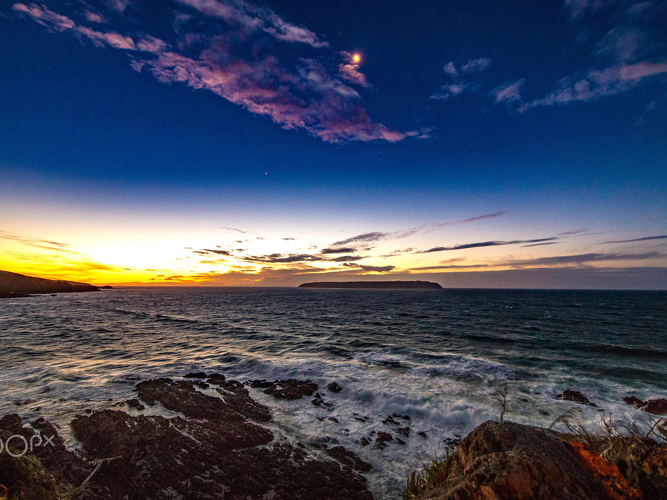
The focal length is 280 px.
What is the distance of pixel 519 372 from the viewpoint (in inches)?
650

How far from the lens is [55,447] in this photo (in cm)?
759

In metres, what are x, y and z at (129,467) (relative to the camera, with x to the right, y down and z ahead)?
(-5.41, 5.79, 7.07)

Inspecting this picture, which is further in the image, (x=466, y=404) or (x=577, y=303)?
(x=577, y=303)

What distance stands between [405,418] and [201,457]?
24.0ft

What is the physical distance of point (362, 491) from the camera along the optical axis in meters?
6.99

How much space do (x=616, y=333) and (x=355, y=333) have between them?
28274 millimetres

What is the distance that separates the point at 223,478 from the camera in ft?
23.2

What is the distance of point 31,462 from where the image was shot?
4769mm

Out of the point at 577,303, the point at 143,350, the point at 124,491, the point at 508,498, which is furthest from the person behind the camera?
the point at 577,303

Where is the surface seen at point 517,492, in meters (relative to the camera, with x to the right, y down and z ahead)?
(1.99, 2.66, 3.09)

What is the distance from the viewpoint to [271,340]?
24.7 metres

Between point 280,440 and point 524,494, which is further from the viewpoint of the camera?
point 280,440

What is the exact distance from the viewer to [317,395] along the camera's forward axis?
42.2 ft

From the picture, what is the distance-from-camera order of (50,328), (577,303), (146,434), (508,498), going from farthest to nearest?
(577,303) → (50,328) → (146,434) → (508,498)

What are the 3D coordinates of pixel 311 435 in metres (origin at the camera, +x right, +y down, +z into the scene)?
(-0.78, 6.34, 9.33)

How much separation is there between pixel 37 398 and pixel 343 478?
42.4 ft

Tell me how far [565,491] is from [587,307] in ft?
276

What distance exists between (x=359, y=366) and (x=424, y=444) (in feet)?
26.2

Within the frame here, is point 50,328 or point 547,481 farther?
point 50,328

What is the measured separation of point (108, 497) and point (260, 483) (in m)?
3.40

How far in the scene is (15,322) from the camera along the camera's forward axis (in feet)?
104

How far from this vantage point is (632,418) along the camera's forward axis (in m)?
11.2
